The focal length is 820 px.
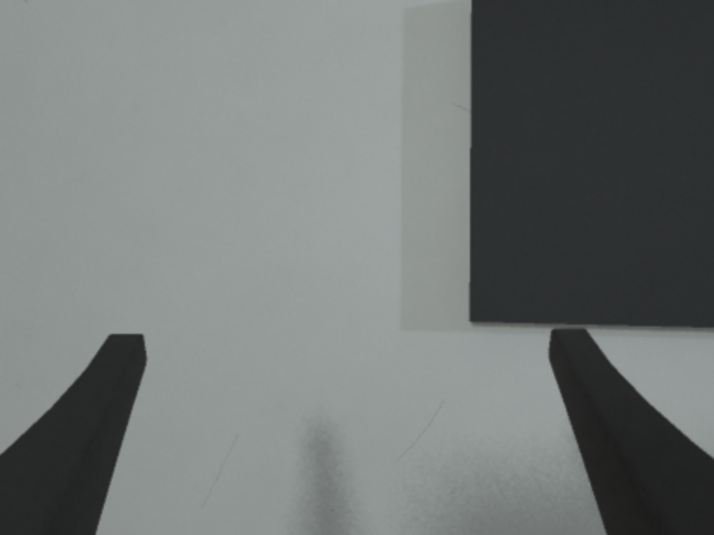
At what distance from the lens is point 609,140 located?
8.59 inches

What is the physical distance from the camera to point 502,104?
0.22 meters

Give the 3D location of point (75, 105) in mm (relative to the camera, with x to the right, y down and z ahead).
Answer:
(-91, -52, 260)

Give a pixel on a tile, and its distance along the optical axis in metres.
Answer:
(647, 151), 0.216 metres

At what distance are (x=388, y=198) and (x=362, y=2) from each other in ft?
0.19

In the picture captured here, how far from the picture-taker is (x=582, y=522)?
224 millimetres

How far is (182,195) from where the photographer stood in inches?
9.89

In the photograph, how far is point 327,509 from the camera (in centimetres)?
23.9

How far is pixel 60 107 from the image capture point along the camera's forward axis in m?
0.26

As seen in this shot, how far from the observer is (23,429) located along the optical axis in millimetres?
260

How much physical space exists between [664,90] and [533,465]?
4.17 inches

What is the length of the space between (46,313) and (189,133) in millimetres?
74

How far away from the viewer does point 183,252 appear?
0.25 m

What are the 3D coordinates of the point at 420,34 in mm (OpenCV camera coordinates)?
(18, -68, 237)
